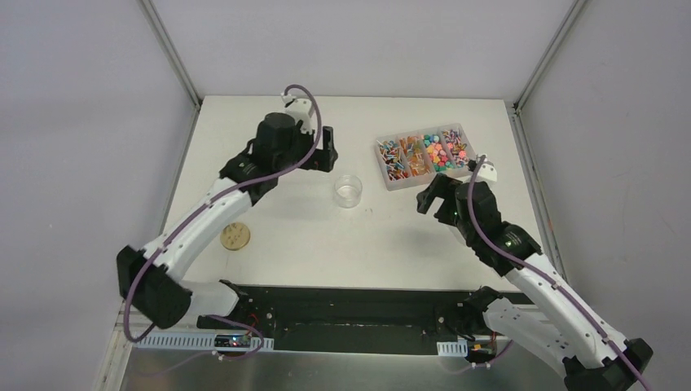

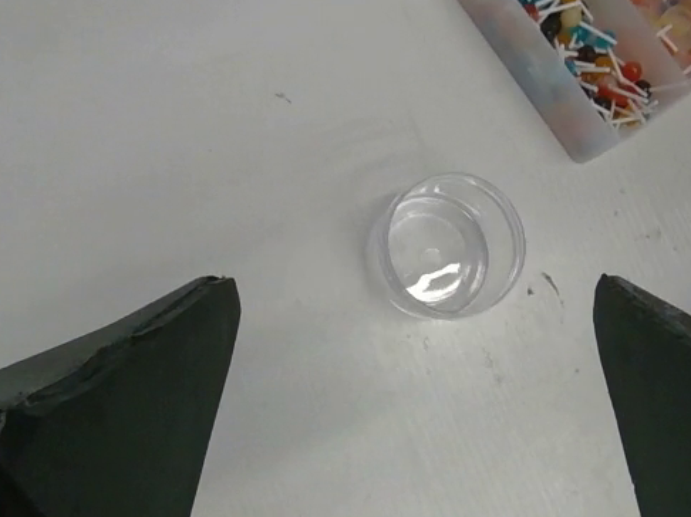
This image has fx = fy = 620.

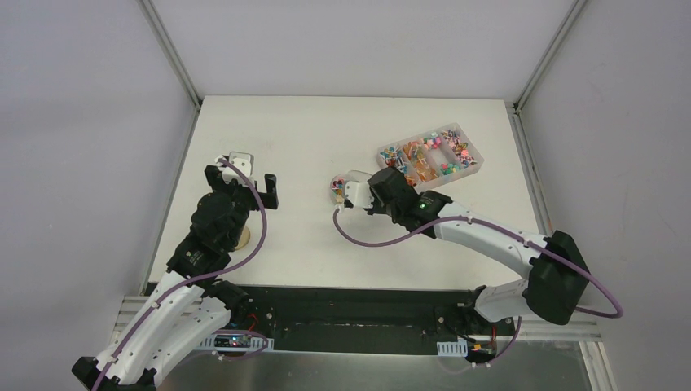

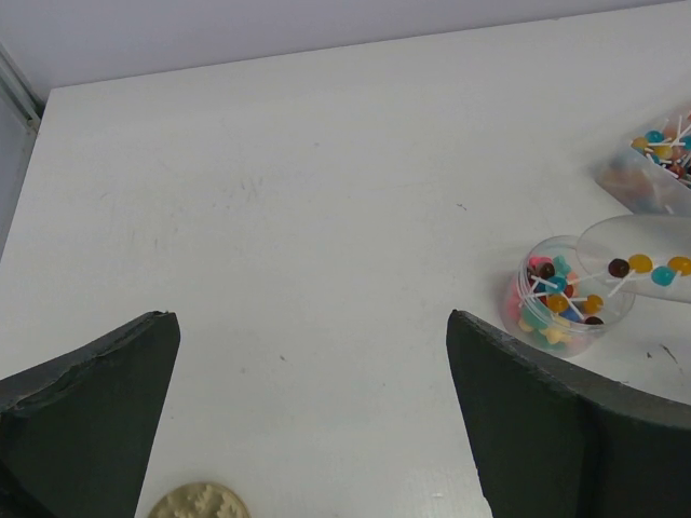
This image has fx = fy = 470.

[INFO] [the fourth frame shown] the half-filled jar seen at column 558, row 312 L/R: right
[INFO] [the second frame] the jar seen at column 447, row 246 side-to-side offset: right 0.019 m
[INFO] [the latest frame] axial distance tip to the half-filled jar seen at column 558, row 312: 0.124 m
